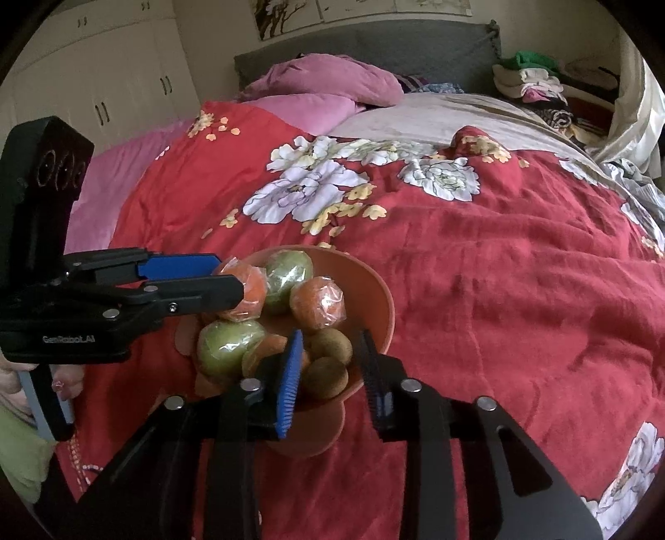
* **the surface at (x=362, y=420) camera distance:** 11.3 cm
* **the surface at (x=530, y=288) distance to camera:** 13.6 cm
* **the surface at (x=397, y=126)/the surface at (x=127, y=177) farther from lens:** the surface at (x=397, y=126)
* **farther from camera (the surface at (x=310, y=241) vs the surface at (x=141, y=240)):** the surface at (x=141, y=240)
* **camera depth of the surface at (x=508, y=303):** 13.6 cm
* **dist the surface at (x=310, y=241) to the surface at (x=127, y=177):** 37.2 cm
